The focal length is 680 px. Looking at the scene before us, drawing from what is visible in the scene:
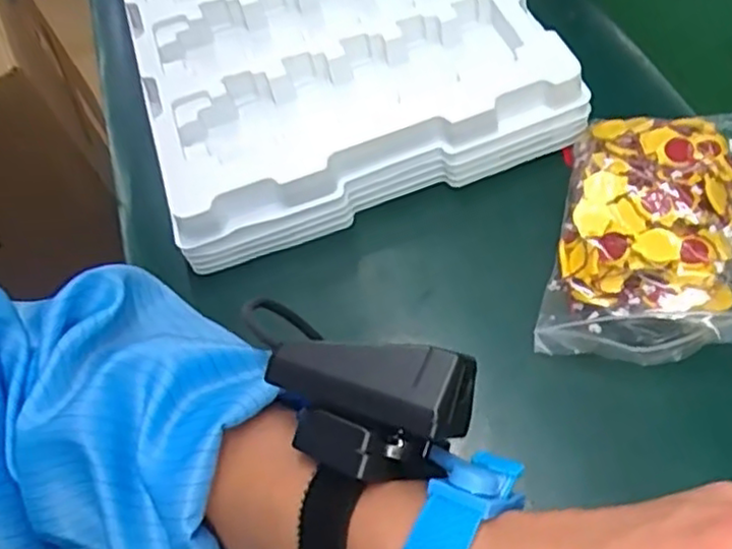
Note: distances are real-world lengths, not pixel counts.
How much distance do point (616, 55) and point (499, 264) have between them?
198 millimetres

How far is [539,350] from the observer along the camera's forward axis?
33.3 cm

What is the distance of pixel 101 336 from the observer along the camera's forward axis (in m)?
0.313

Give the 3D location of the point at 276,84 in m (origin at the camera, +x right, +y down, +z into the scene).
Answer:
(-0.053, -0.117, 0.426)

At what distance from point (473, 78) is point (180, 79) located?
186 millimetres

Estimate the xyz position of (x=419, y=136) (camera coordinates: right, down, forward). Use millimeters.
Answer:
(31, -78, 383)

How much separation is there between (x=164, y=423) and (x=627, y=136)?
280mm

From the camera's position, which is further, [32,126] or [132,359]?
[32,126]

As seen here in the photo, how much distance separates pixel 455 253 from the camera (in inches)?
15.00

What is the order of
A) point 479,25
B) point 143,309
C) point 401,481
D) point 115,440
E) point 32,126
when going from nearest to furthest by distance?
point 401,481 < point 115,440 < point 143,309 < point 479,25 < point 32,126

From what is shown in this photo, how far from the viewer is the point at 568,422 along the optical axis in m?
0.332

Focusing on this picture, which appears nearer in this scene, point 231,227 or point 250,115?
point 231,227

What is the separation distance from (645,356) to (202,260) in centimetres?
24.4

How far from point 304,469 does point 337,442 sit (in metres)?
0.023

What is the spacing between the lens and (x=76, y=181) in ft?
1.715

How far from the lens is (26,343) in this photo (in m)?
0.313

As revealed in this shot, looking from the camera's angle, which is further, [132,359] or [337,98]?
[337,98]

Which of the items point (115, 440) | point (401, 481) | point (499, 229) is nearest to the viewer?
point (401, 481)

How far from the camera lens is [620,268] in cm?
33.0

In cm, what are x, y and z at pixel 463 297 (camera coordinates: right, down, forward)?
(5.3, 1.2, 36.3)

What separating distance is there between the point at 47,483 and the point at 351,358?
0.415 ft

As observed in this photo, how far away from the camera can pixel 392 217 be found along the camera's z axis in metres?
0.414

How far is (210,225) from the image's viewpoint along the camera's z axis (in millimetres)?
382
